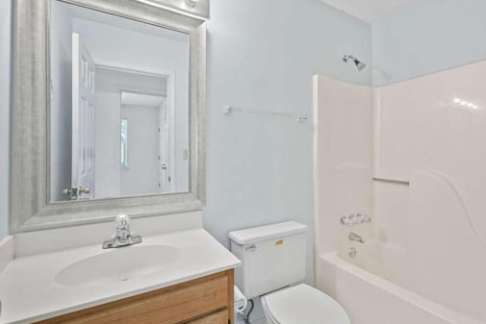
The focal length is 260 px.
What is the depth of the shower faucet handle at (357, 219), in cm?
211.3
